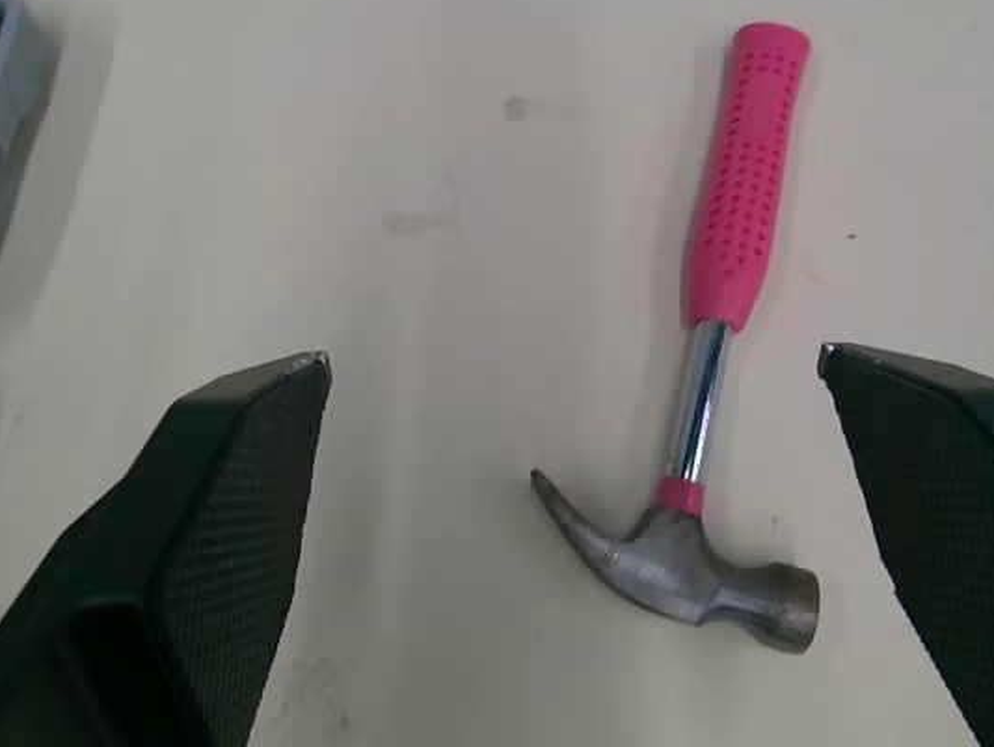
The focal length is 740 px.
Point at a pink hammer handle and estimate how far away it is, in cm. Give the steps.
Location: (743, 187)
Edge pixels: (707, 168), (780, 182)
Size in the image = √((780 - 707)² + (182 - 168)²) = 74 px
Physical size ≈ 2.2 cm
Depth = focal length · physical size / size in the image = 740 · 2.2 / 74 = 22.0 cm
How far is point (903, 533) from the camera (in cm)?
8.3
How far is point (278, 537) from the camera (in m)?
0.080
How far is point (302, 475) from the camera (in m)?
0.092
